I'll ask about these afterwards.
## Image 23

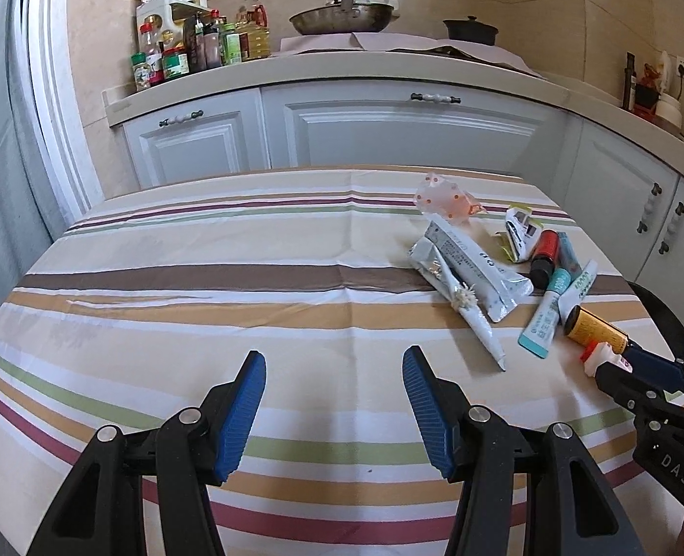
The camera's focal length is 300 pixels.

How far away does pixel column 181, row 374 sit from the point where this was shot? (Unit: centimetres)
about 16cm

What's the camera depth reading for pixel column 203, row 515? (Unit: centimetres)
about 4cm

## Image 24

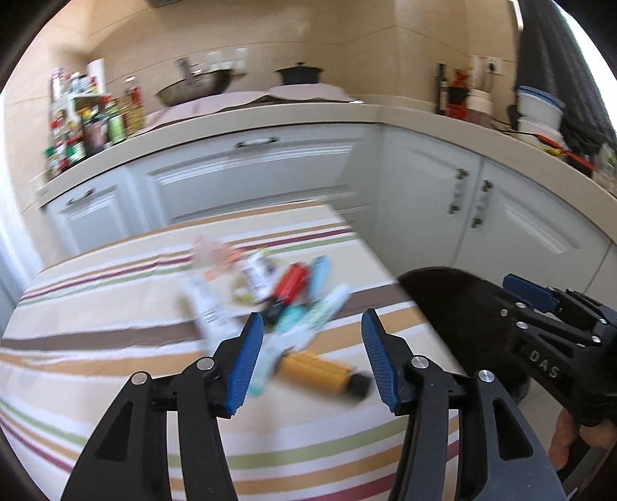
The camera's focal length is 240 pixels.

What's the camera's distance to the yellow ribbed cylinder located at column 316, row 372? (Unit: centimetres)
about 16cm

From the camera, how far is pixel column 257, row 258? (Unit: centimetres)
about 25cm

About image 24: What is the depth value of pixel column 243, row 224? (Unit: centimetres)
about 37cm

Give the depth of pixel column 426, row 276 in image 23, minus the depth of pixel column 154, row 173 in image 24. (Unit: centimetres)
-32cm

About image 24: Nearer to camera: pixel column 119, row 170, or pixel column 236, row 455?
pixel column 236, row 455

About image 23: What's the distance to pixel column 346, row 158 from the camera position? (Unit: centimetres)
about 68cm

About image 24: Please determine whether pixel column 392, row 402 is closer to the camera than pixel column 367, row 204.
yes

